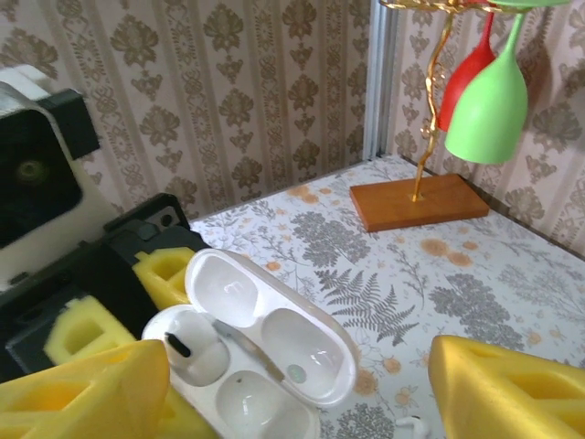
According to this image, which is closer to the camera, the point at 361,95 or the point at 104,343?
the point at 104,343

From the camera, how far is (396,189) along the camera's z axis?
662 millimetres

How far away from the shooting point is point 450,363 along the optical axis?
0.082 m

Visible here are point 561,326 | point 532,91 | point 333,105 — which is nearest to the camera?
point 561,326

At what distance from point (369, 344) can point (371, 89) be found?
56.4 centimetres

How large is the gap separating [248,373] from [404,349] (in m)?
0.366

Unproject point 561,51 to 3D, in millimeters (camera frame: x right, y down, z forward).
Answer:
(358, -225, 474)

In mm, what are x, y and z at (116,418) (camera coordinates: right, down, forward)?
(-35, 39, 69)

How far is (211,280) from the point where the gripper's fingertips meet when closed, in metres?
0.036

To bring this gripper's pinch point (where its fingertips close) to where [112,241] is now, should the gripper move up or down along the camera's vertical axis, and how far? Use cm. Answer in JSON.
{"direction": "up", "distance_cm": 2.7}

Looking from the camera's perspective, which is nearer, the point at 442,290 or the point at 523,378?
the point at 523,378

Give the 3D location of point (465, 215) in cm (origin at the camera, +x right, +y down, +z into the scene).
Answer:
(28.9, -0.6, 60.2)

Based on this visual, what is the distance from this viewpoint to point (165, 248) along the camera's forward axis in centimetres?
13.7

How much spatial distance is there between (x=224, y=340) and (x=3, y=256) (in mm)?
85

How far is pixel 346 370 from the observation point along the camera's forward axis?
0.298 feet

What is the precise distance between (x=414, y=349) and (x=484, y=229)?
0.274 meters

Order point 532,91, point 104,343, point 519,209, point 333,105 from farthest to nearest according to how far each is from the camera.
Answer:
point 333,105 → point 519,209 → point 532,91 → point 104,343

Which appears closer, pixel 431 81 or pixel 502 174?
pixel 431 81

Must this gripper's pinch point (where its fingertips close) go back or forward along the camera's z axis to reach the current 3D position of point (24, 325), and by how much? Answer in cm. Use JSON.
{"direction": "forward", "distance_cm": 2.2}

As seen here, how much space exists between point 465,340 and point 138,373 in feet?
0.251

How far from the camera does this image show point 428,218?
59.6 cm

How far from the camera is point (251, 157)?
0.735 meters

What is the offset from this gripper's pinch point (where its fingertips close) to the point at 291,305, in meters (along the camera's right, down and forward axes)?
(-0.002, -0.012, 0.003)

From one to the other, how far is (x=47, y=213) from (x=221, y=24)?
56.2 cm

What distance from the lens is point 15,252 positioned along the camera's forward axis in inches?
4.86

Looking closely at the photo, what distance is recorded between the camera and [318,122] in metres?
0.769

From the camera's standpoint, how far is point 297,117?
0.739 metres
